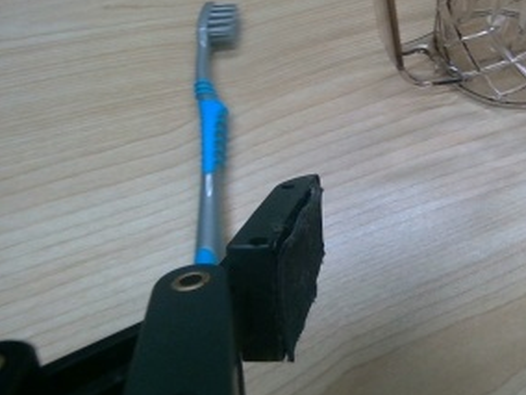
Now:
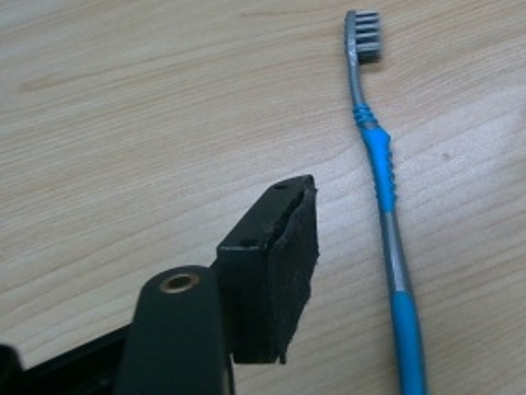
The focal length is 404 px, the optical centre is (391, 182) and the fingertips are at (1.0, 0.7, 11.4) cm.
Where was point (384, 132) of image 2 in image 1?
[221, 104]
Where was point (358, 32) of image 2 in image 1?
[211, 18]
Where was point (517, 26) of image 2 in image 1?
[370, 23]
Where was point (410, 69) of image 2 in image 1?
[264, 55]
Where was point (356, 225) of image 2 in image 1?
[182, 193]
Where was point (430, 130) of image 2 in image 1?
[274, 107]
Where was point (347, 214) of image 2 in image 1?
[175, 183]
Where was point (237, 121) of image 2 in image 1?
[77, 98]
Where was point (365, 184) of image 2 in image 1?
[198, 155]
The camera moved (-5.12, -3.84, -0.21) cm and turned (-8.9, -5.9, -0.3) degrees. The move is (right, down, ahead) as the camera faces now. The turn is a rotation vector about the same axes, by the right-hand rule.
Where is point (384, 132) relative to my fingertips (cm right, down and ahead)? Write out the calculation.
In image 1: (221, 104)
Lens distortion: small
Corrected for the turn = (221, 104) rotated by (8.9, 5.9, 0.3) degrees = (263, 40)
Shift in x = 263 − 384 = -121 px
Pixels from centre = 263 − 391 = -128 px
Depth = (focal length × move right − pixels from centre × move ahead) ÷ shift = (404 × (-5.12) − (-128) × (-0.21)) ÷ (-121) = (-2068.48 − 26.88) ÷ (-121) = -2095.36 ÷ (-121) = 17.3 cm
Right of the camera = (x − centre x) × depth ÷ focal length = (384 − 391) × 17.3 ÷ 404 = -0.3 cm
Down from the camera = (y − centre y) × depth ÷ focal length = (132 − 182) × 17.3 ÷ 404 = -2.1 cm
Offset = (right, down, depth) − fingertips = (-0.3, -2.1, 17.3) − (1.0, 0.7, 11.4) = (-1.3, -2.8, 5.9) cm
Is that point where the fingertips would close? no
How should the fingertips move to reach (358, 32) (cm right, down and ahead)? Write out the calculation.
In image 1: (211, 18)
Lens distortion: small
Corrected for the turn = (211, 18) rotated by (8.9, 5.9, 0.3) degrees = (248, -53)
Shift in x = 248 − 358 = -110 px
Pixels from centre = 248 − 391 = -143 px
Depth = (focal length × move right − pixels from centre × move ahead) ÷ shift = (404 × (-5.12) − (-143) × (-0.21)) ÷ (-110) = (-2068.48 − 30.03) ÷ (-110) = -2098.51 ÷ (-110) = 19.1 cm
Right of the camera = (x − centre x) × depth ÷ focal length = (358 − 391) × 19.1 ÷ 404 = -1.6 cm
Down from the camera = (y − centre y) × depth ÷ focal length = (32 − 182) × 19.1 ÷ 404 = -7.1 cm
Offset = (right, down, depth) − fingertips = (-1.6, -7.1, 19.1) − (1.0, 0.7, 11.4) = (-2.6, -7.8, 7.7) cm
Is that point where the fingertips would close? no
